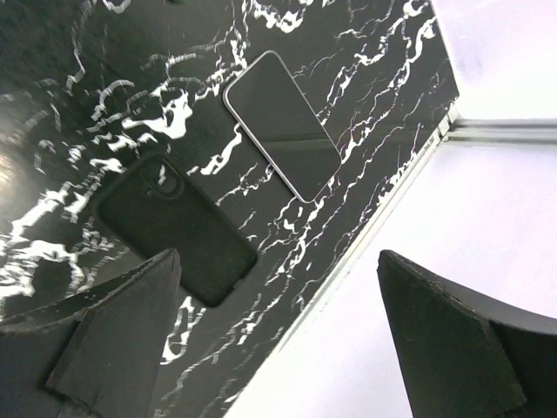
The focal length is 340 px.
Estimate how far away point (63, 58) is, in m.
0.232
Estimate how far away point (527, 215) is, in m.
0.414
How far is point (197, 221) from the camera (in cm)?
31.2
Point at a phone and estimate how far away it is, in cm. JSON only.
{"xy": [265, 100], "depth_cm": 32.7}
